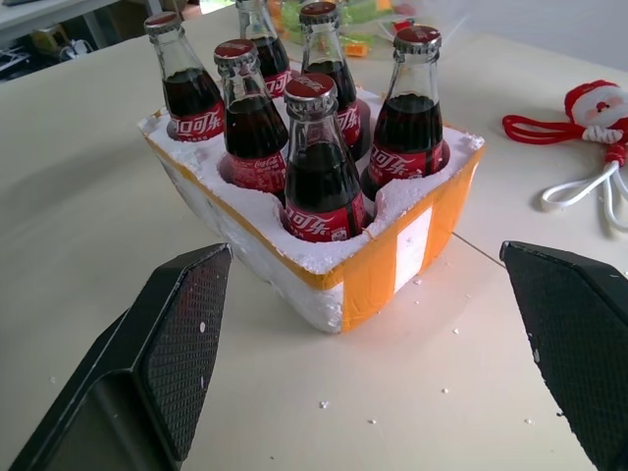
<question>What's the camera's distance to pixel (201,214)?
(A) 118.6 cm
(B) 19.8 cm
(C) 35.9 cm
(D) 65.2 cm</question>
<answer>C</answer>
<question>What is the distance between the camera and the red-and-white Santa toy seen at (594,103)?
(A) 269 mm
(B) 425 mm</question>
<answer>B</answer>
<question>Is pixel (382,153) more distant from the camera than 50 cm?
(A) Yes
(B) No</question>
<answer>B</answer>
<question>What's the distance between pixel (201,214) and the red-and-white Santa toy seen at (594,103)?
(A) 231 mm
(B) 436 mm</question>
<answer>B</answer>
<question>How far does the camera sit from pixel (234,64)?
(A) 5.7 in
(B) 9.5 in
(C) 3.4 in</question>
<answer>B</answer>
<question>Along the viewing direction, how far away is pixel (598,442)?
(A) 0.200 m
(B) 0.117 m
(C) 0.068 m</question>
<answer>C</answer>
